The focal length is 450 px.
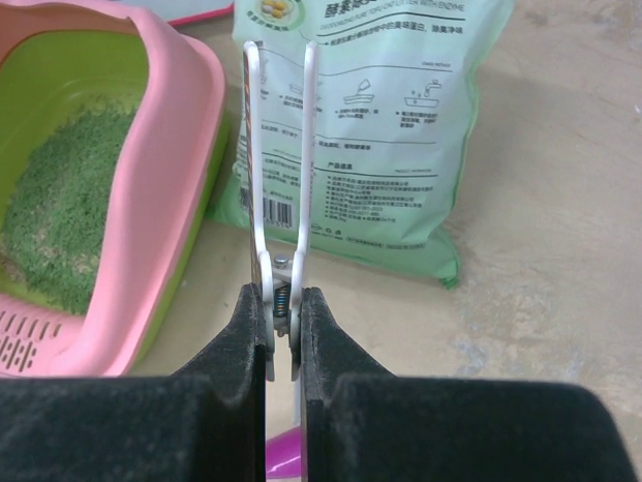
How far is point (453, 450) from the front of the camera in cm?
3.1

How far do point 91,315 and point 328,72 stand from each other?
26.0 cm

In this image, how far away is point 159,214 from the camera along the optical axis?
35.7 centimetres

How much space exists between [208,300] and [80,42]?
0.316 meters

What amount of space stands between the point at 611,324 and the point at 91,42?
575 mm

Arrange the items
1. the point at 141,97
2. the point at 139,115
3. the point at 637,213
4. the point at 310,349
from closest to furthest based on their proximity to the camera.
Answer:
the point at 310,349 < the point at 139,115 < the point at 637,213 < the point at 141,97

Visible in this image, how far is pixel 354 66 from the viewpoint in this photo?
0.323 meters

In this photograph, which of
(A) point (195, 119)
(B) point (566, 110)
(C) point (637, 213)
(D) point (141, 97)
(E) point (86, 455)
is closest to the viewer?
(E) point (86, 455)

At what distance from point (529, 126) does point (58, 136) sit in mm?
518

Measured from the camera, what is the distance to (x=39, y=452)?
2.9 centimetres

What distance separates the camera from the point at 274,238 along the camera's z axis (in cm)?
41.7

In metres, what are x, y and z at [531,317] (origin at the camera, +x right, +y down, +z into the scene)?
(0.182, 0.066, 0.400)

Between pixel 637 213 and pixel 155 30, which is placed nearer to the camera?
pixel 155 30

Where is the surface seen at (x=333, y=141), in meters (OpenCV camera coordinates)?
(0.008, -0.071, 0.324)

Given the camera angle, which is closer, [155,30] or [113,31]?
[155,30]

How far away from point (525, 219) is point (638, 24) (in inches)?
9.26

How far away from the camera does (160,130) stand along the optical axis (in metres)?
0.347

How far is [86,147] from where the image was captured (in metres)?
0.502

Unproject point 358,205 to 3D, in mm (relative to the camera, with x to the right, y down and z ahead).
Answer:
(27, -27, 344)

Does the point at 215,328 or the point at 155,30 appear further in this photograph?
the point at 215,328

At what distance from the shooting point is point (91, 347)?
33.7cm

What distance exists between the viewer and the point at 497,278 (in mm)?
412

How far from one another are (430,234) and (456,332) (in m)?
0.100
